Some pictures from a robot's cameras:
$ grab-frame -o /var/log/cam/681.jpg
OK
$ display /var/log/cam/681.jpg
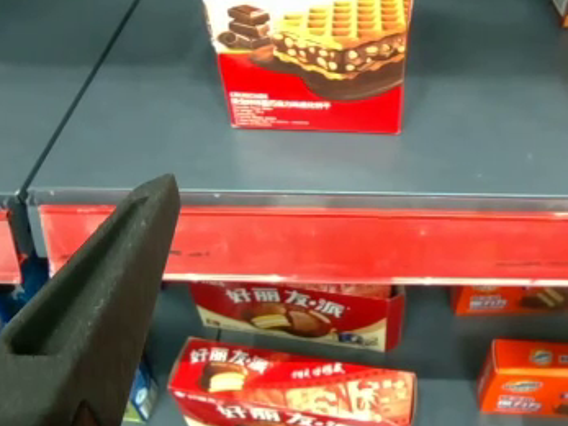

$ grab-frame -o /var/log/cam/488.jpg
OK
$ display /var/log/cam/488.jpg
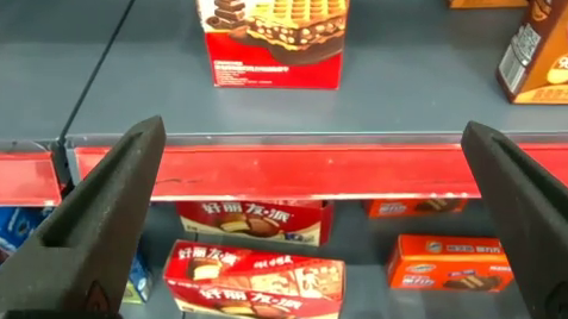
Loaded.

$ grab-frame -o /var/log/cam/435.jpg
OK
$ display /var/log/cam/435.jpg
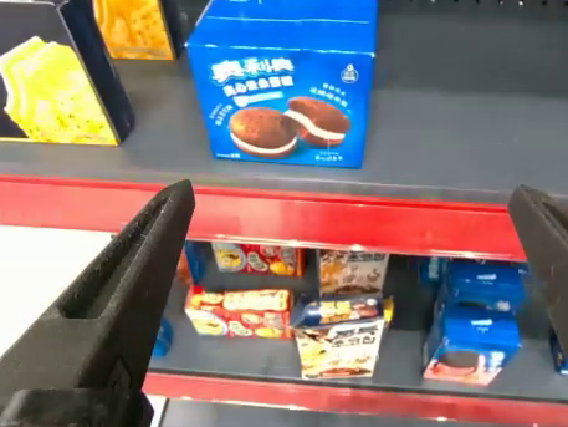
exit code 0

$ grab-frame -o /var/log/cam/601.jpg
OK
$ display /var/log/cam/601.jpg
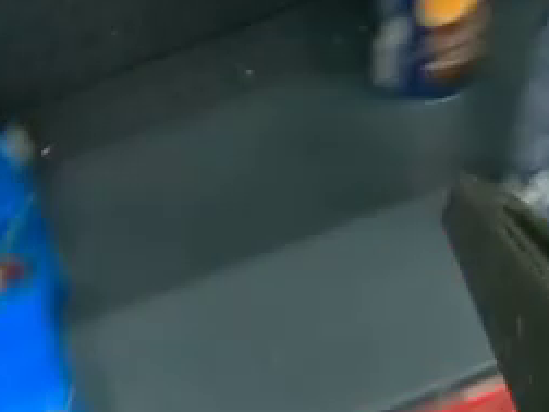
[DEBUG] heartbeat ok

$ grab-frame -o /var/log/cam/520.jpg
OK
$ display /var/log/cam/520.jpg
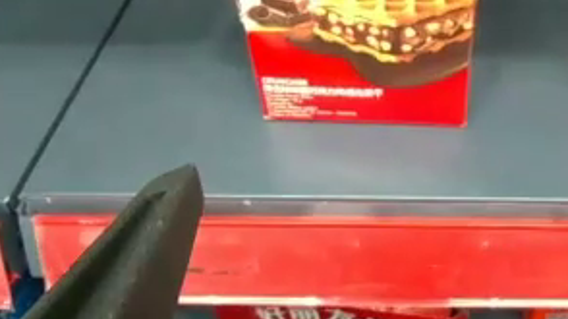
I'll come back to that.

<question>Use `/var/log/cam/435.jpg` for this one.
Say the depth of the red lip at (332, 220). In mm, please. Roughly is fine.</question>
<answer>254 millimetres</answer>
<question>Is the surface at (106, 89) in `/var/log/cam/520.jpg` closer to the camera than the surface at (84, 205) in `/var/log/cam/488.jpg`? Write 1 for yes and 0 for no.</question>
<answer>0</answer>
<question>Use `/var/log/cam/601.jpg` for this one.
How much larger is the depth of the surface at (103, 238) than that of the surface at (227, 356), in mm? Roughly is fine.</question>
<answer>63 millimetres</answer>
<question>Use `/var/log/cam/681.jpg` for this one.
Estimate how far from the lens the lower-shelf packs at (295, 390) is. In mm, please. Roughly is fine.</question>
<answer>549 millimetres</answer>
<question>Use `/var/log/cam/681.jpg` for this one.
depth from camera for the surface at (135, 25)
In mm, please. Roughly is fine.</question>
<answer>427 millimetres</answer>
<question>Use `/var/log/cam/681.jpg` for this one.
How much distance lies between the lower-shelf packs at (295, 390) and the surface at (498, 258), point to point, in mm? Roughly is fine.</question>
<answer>317 millimetres</answer>
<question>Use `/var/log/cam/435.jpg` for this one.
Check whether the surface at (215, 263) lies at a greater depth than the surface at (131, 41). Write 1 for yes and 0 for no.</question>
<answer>1</answer>
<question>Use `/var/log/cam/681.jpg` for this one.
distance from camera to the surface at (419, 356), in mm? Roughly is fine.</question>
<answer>672 millimetres</answer>
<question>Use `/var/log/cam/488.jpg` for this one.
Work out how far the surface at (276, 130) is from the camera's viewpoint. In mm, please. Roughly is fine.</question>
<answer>297 millimetres</answer>
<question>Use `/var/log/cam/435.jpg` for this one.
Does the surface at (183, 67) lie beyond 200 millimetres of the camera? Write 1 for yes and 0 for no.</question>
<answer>1</answer>
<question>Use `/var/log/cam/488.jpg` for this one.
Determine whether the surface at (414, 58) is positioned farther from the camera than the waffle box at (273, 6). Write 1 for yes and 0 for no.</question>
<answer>1</answer>
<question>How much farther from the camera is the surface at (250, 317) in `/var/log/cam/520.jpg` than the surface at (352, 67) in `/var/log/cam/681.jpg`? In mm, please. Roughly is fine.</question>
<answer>365 millimetres</answer>
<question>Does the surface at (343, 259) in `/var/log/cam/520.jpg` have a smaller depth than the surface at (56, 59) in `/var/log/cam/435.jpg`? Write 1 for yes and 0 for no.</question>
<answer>0</answer>
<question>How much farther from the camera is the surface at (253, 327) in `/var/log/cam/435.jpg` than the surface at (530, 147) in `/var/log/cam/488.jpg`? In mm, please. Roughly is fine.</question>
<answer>302 millimetres</answer>
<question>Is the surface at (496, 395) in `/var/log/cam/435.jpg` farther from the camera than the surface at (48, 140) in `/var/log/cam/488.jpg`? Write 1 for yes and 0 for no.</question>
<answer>1</answer>
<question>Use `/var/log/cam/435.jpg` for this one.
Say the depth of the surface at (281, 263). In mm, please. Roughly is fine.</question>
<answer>659 millimetres</answer>
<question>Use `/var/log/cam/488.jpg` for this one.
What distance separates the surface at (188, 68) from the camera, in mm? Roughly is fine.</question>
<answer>341 millimetres</answer>
